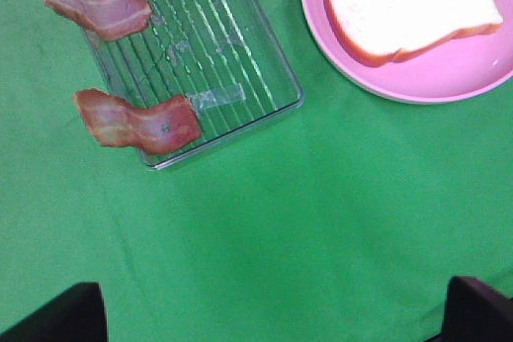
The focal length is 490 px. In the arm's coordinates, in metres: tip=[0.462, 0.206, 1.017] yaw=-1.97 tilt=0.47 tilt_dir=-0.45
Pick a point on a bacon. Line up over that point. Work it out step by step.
Bacon: at (137, 125)
Going straight down, the gripper lands at: (258, 259)
Offset right in the image ≈ -0.097 m
Offset up in the image ≈ 0.106 m
Image right, in the arm's axes = (cos(yaw), sin(yaw)) = (cos(-1.97), sin(-1.97)) = (-0.389, -0.921)
Image up, in the arm's axes = (-sin(yaw), cos(yaw)) = (0.921, -0.389)
Move = offset right × image right + offset up × image up = -0.097 × (-0.389, -0.921) + 0.106 × (0.921, -0.389) = (0.135, 0.048) m
Goal = tip + move = (0.462, 0.206) + (0.135, 0.048) = (0.597, 0.254) m
Length of the move = √(0.135² + 0.048²) = 0.143 m
Already lined up (within 0.02 m)? 0.143 ≥ 0.02, so no
